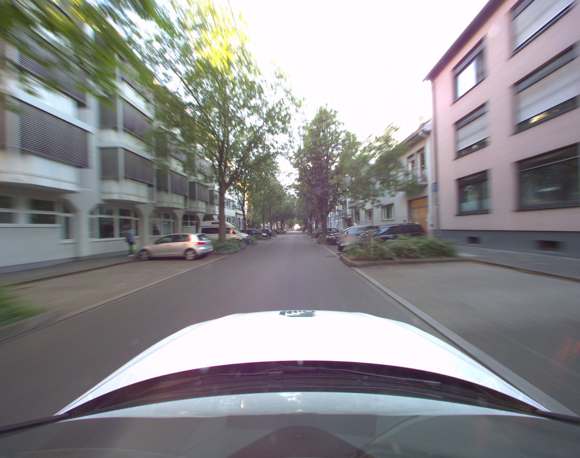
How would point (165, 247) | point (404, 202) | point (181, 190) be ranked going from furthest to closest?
point (181, 190)
point (404, 202)
point (165, 247)

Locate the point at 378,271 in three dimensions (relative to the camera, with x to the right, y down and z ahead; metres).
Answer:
(2.96, 1.39, 7.24)

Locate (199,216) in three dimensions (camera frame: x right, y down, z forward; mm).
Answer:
(-10291, -1358, 25261)

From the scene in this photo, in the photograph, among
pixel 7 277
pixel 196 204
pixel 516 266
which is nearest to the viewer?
pixel 516 266

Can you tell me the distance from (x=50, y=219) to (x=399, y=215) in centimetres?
2297

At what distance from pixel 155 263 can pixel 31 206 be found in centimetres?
539

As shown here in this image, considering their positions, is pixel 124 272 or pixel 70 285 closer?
pixel 70 285

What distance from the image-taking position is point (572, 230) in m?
6.75

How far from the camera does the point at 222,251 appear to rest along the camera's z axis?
14.6m

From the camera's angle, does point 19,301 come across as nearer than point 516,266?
Yes

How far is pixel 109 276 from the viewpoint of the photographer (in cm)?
820

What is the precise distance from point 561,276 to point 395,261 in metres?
3.94

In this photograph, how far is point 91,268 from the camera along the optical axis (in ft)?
31.2

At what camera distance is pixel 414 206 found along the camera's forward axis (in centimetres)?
1726

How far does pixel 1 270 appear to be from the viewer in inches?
342

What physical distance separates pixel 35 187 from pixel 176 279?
7.61m

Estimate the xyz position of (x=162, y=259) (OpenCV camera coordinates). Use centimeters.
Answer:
(-733, 172, 1284)

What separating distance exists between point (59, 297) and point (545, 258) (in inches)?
552

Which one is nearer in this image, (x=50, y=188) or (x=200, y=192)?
(x=50, y=188)

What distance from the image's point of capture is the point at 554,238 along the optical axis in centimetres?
727

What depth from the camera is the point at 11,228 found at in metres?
9.00

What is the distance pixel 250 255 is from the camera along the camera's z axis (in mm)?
13196

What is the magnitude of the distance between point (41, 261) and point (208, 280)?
898 centimetres
